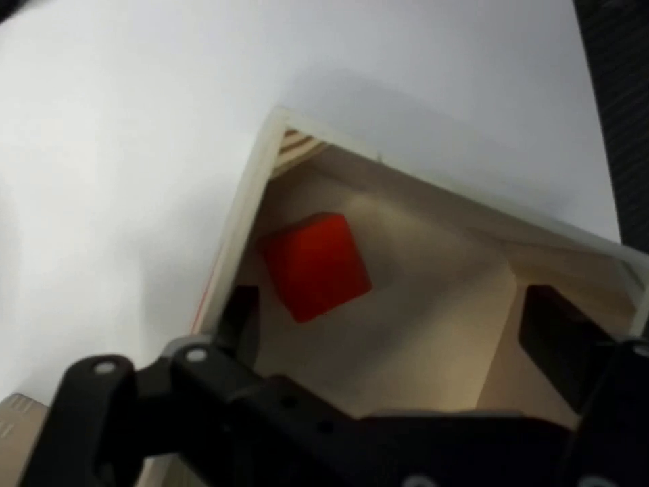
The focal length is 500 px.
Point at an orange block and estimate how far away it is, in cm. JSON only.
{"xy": [321, 267], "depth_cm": 18.2}
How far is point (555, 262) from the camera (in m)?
0.185
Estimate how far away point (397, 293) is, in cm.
20.6
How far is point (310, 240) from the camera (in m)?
0.179
